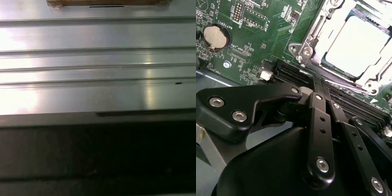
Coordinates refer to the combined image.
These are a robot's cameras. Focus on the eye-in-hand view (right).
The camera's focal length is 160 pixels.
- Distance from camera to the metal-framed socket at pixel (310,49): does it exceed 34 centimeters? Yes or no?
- no
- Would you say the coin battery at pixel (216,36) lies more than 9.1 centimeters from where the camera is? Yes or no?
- yes
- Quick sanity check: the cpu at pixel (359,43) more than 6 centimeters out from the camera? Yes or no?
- yes
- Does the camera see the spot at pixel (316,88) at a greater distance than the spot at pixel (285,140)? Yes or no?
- yes
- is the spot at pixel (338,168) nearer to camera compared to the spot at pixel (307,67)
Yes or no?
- yes
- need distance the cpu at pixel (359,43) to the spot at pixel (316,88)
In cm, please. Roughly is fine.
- 5 centimeters
